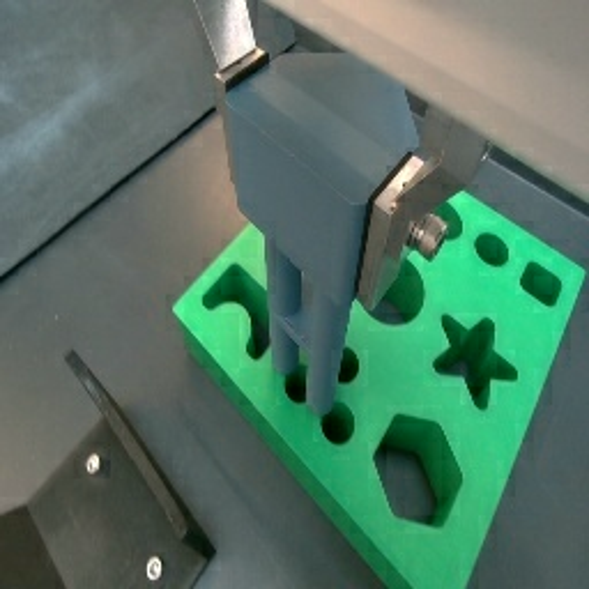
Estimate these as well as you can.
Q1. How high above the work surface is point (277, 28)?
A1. 23 millimeters

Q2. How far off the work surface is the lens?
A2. 274 millimeters

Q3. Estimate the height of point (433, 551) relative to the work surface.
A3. 51 millimeters

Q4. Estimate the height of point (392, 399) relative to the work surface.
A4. 49 millimeters

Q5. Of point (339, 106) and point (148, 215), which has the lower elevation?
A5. point (148, 215)

